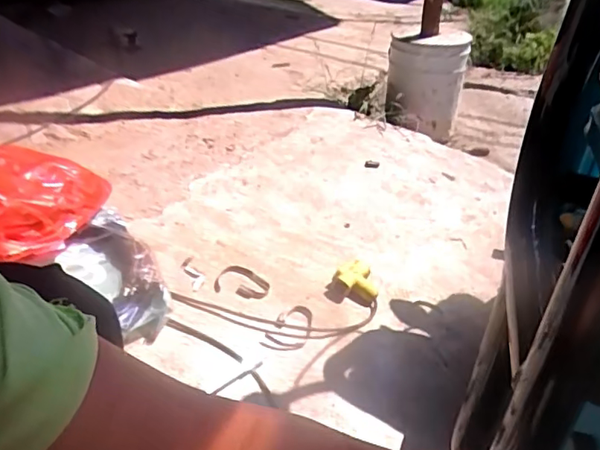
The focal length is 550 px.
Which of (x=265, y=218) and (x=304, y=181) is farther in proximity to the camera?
(x=304, y=181)

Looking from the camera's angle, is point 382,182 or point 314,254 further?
point 382,182

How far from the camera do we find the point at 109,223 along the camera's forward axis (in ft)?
3.56

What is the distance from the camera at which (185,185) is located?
127.2cm

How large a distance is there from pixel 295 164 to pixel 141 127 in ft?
1.50

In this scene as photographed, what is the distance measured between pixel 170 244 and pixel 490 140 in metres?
1.52

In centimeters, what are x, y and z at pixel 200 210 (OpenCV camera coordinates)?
(-22.0, -3.2, 121.2)

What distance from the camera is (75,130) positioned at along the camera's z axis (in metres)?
1.48

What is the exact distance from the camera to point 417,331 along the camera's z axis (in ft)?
3.41

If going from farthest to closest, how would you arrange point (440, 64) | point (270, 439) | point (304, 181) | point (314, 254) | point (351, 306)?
point (440, 64) → point (304, 181) → point (314, 254) → point (351, 306) → point (270, 439)

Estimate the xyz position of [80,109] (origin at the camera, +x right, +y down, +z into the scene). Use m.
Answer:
(-0.641, -0.337, 1.597)

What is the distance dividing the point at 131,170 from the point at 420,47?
3.754ft

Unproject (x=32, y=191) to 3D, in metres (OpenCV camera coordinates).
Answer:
(-0.489, -0.061, 1.001)

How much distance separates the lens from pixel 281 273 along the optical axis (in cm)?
110.5

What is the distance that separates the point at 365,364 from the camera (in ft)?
3.43

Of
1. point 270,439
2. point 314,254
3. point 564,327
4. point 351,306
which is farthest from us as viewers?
point 314,254

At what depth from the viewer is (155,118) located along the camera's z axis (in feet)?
5.14

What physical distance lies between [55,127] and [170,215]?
0.53 metres

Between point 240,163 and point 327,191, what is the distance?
0.770 ft

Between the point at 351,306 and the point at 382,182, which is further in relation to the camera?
the point at 382,182

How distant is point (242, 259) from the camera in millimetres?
1108

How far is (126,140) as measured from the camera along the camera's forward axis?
1508 mm

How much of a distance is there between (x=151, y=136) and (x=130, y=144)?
69mm
